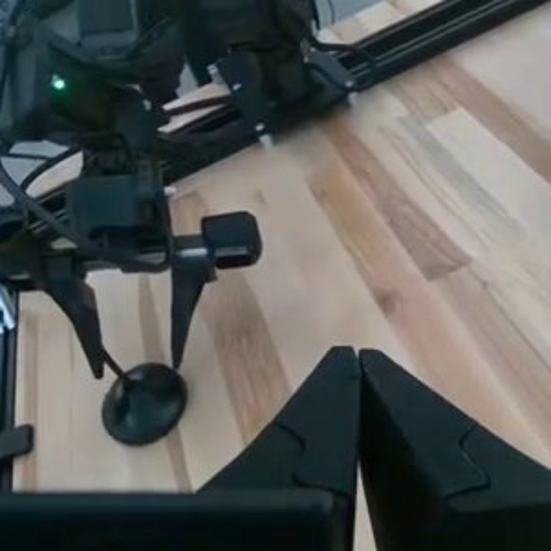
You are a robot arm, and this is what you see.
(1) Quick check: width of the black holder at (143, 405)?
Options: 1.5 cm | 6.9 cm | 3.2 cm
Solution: 6.9 cm
